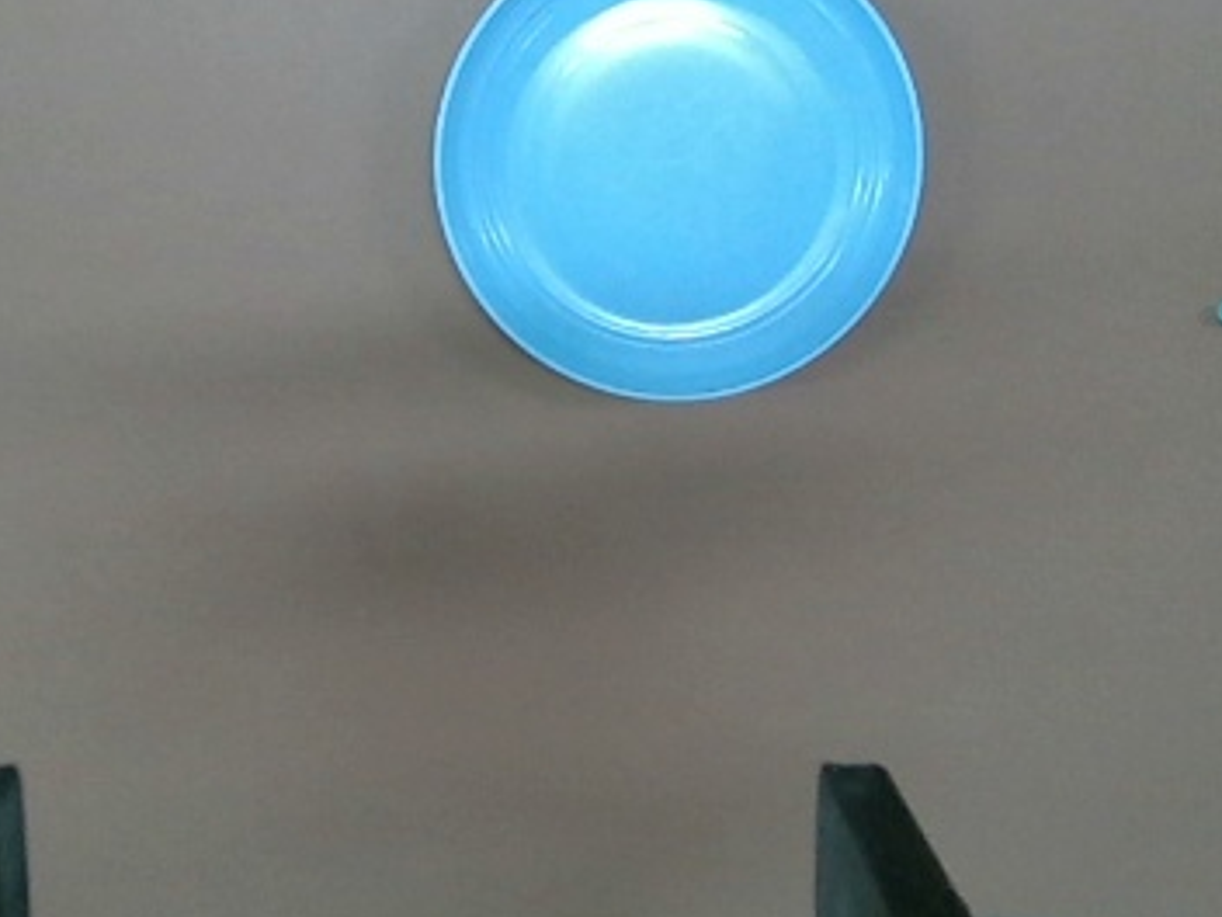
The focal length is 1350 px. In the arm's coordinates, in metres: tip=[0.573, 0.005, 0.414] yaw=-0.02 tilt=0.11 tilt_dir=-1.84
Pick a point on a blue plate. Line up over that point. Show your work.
Blue plate: at (682, 130)
Where the gripper would land: (513, 243)
Offset right in the picture ≈ 0.070 m
Offset up in the picture ≈ 0.045 m
Picture right, in the arm's axes = (cos(yaw), sin(yaw)) = (cos(-0.02), sin(-0.02)) = (1.000, -0.020)
Picture up, in the arm's axes = (-sin(yaw), cos(yaw)) = (0.020, 1.000)
Move = offset right × picture right + offset up × picture up = 0.070 × (1.000, -0.020) + 0.045 × (0.020, 1.000) = (0.071, 0.044) m
Target = tip + move = (0.573, 0.005) + (0.071, 0.044) = (0.644, 0.049) m
Distance to move = √(0.071² + 0.044²) = 0.084 m
Lined up already (within 0.02 m)? 0.084 ≥ 0.02, so no
